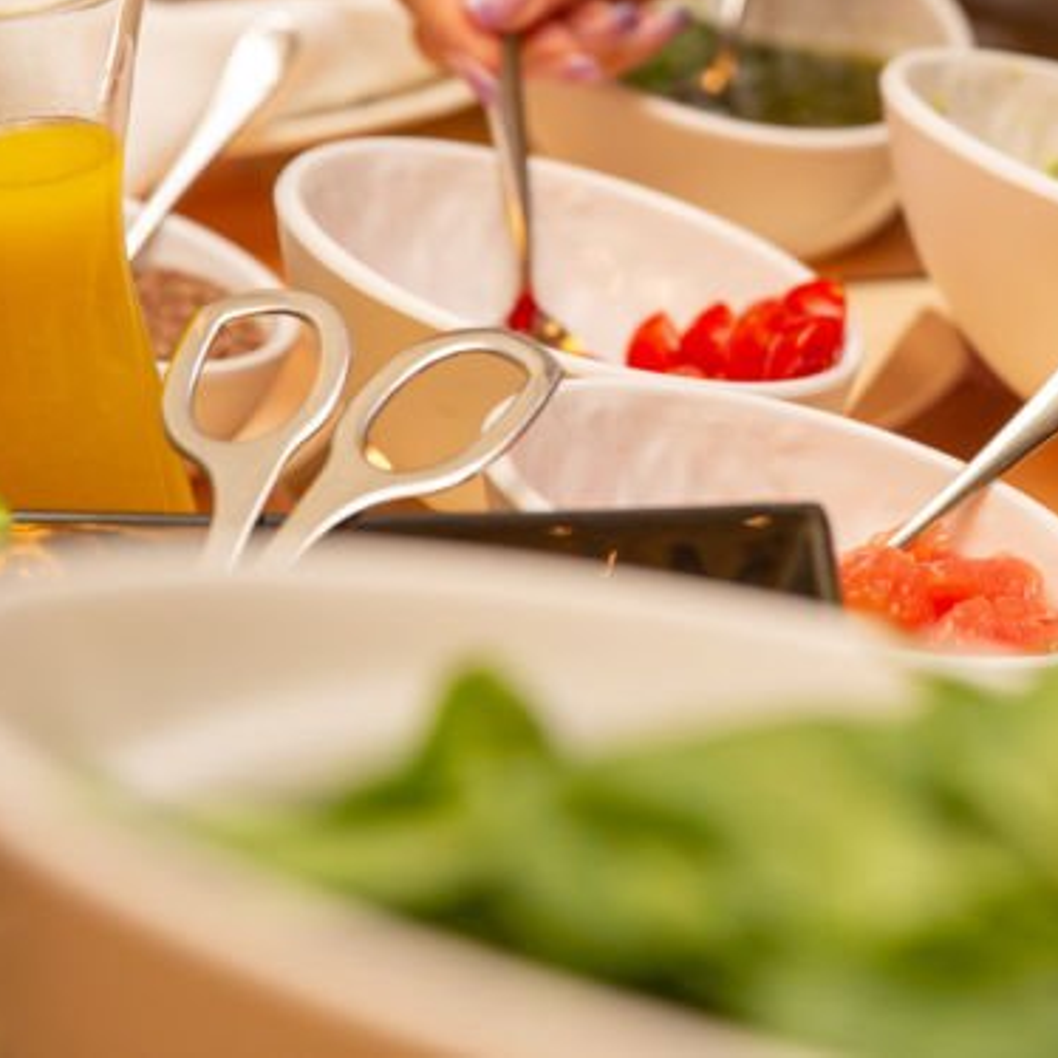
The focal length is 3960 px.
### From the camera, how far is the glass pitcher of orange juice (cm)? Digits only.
97.3

